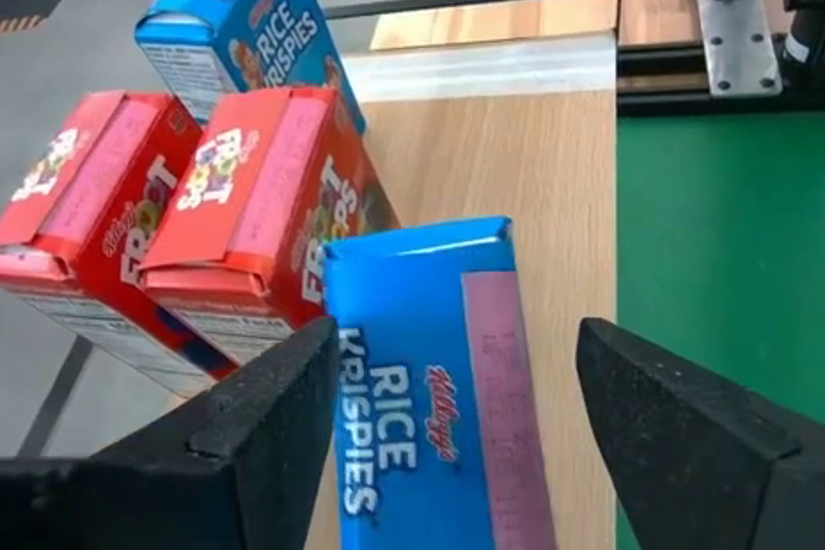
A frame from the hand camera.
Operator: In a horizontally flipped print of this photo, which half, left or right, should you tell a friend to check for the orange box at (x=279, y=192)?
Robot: right
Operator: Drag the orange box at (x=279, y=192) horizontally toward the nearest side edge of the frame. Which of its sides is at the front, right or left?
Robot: left
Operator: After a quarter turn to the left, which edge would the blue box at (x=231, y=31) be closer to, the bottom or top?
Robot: bottom
